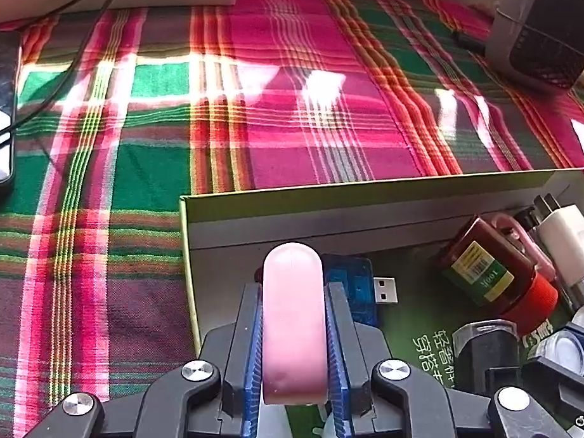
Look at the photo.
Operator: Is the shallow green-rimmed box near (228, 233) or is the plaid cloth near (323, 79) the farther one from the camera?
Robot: the plaid cloth
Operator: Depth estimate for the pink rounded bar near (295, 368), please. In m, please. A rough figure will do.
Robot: 0.10 m
